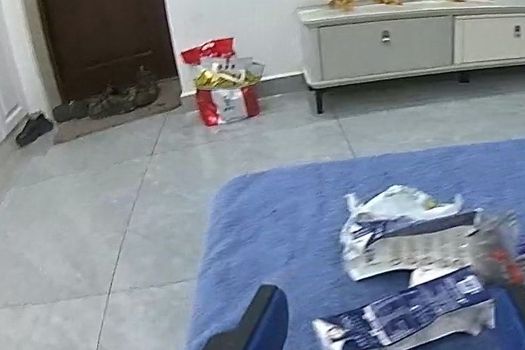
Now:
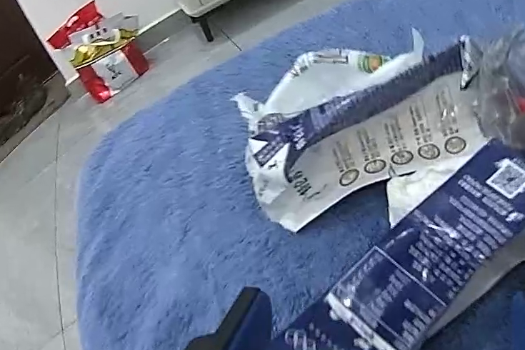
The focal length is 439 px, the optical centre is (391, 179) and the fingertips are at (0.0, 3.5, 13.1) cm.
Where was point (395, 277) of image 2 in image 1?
[399, 310]
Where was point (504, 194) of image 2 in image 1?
[461, 291]
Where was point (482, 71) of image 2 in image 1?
[481, 229]
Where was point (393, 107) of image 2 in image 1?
[432, 233]
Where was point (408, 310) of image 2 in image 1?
[399, 325]
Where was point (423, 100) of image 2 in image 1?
[449, 235]
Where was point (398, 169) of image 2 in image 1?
[423, 266]
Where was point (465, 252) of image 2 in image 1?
[436, 310]
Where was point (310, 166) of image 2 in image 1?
[378, 248]
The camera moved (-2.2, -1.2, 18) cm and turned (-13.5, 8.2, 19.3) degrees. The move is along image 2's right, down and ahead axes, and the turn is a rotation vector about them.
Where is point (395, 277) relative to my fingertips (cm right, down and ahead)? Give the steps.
Same point in image 1: (399, 310)
Lens distortion: too large to triangulate
Depth by eye: about 16.0 cm
Right of the camera = (x - centre x) * depth / focal length = (395 - 391) * 16.0 / 439 = 0.1 cm
Down from the camera = (y - centre y) * depth / focal length = (277 - 179) * 16.0 / 439 = 3.6 cm
Offset = (right, down, depth) - fingertips = (0.1, 3.6, 16.0) - (0.0, 3.5, 13.1) = (0.1, 0.1, 2.9) cm
Between the fingers? no
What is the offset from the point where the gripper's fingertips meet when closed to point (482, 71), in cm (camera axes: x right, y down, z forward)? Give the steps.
Same point in image 1: (481, 229)
Lens distortion: small
With the camera's turn undone = (481, 229) rotated by (13.5, -8.2, -19.3) degrees = (412, 105)
Disparity in x = 412 - 482 = -70 px
Pixels from centre = 412 - 391 = 21 px
Depth = (focal length * move right - pixels from centre * move ahead) / disparity = (439 * (-2.2) - 21 * 18) / (-70) = (-965.8 - 378) / (-70) = -1343.8 / (-70) = 19.2 cm
Right of the camera: about 4.1 cm
Down from the camera: about -4.9 cm
Offset = (right, down, depth) - fingertips = (4.1, -4.9, 19.2) - (0.0, 3.5, 13.1) = (4.1, -8.4, 6.1) cm
Between the fingers? no
